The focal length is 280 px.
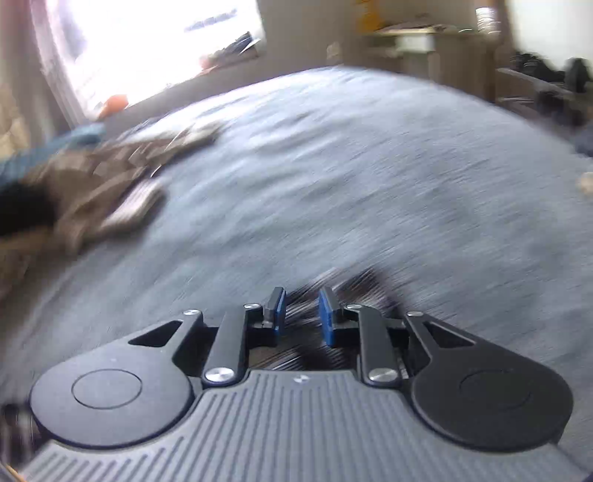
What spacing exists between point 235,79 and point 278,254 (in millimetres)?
1943

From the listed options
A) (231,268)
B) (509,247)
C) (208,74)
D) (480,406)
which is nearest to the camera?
(480,406)

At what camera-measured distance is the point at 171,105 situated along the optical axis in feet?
5.82

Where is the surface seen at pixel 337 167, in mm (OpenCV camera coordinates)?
(43, -88, 340)

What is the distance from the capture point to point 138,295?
0.23m

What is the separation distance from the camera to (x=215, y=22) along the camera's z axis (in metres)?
1.84

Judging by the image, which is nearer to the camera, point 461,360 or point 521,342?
point 461,360

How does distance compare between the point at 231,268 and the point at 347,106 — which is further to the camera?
the point at 347,106

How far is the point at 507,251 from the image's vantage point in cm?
17.2

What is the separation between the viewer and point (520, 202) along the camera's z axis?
212mm

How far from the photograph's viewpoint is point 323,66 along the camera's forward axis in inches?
67.64

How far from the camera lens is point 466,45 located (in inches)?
40.90

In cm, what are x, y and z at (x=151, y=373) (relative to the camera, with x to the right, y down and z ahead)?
(-3.8, 3.4, 5.6)

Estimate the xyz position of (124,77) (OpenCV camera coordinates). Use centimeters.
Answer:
(-155.2, -139.1, 173.1)

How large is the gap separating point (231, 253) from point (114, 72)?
2.54 meters

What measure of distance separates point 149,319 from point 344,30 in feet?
6.93

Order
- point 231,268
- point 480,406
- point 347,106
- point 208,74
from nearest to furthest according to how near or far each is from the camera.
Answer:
1. point 480,406
2. point 231,268
3. point 347,106
4. point 208,74

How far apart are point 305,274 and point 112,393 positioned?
0.17 m

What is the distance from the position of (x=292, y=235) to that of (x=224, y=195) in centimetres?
14.6

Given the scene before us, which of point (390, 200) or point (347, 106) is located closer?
point (390, 200)

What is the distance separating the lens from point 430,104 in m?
0.52

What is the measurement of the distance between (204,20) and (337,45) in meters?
1.27

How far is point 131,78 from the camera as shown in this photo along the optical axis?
1.77m
